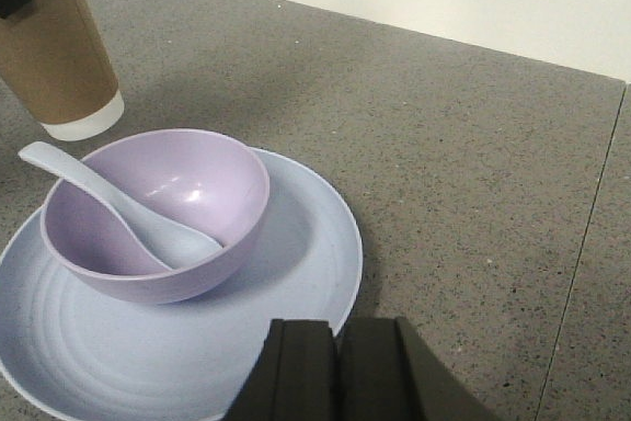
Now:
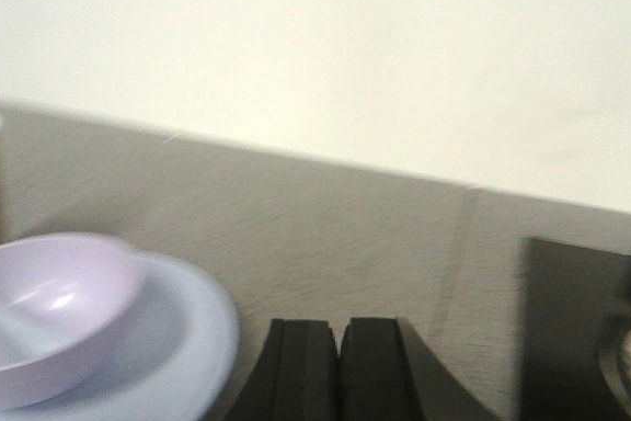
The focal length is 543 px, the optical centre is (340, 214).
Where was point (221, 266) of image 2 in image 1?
[342, 164]
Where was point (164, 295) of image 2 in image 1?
[289, 195]
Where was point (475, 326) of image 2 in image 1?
[624, 259]
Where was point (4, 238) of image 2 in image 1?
[124, 112]
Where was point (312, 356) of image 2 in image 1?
on the gripper
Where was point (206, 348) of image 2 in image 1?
[335, 258]
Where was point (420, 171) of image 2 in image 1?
[562, 61]
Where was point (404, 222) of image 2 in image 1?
[542, 124]
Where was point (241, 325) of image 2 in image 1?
[366, 233]
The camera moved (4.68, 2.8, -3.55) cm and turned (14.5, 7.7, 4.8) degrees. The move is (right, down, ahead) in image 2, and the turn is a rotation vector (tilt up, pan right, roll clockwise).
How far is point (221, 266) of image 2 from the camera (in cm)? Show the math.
Same point in image 1: (342, 164)
Lens distortion: small
With the camera's turn undone = (342, 164) rotated by (-14.5, -7.7, -4.8) degrees = (270, 306)
Disparity in x = 270 − 221 = 49 px
Pixels from centre = 270 − 340 = -70 px
Depth = (focal length × move right − pixels from centre × move ahead) ÷ disparity = (543 × 4.68 − (-70) × (-3.55)) ÷ 49 = (2541.24 − 248.5) ÷ 49 = 2292.74 ÷ 49 = 46.8 cm
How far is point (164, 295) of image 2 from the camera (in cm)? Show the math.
Same point in image 1: (289, 195)
Lens distortion: small
With the camera's turn undone = (289, 195) rotated by (-14.5, -7.7, -4.8) degrees = (216, 343)
Disparity in x = 216 − 164 = 52 px
Pixels from centre = 216 − 340 = -124 px
Depth = (focal length × move right − pixels from centre × move ahead) ÷ disparity = (543 × 4.68 − (-124) × (-3.55)) ÷ 52 = (2541.24 − 440.2) ÷ 52 = 2101.04 ÷ 52 = 40.4 cm
